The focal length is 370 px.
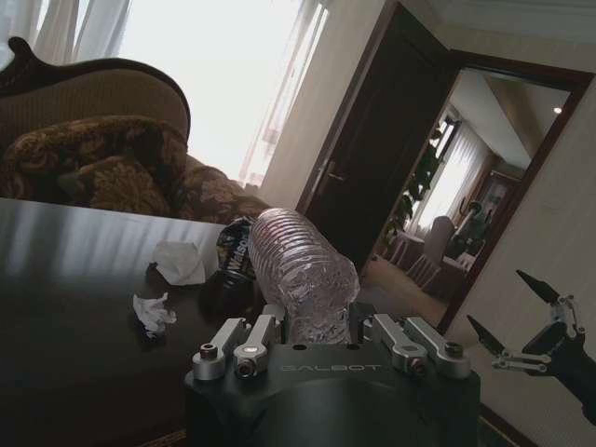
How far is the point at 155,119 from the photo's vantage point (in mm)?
1626

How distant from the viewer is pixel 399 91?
7.911ft

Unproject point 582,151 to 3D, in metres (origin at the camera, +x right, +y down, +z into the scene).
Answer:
(1.562, -0.405, 1.998)

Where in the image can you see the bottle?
(304, 272)

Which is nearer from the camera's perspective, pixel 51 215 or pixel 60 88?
pixel 51 215

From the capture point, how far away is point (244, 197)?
62.65 inches

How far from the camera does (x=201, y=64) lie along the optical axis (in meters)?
2.53

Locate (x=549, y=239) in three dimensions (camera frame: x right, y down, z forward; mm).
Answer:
(1411, 84, 2039)

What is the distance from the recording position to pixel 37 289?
377mm

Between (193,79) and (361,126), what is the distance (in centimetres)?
121.2

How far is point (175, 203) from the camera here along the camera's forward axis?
1698mm

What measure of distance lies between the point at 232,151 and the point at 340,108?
1.09 m

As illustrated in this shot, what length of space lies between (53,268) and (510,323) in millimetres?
2327

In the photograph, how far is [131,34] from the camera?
2.18 metres

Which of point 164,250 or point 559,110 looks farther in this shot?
point 559,110

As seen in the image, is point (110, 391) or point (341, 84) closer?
point (110, 391)

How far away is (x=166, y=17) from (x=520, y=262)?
2606 mm

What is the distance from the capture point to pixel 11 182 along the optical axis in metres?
1.29
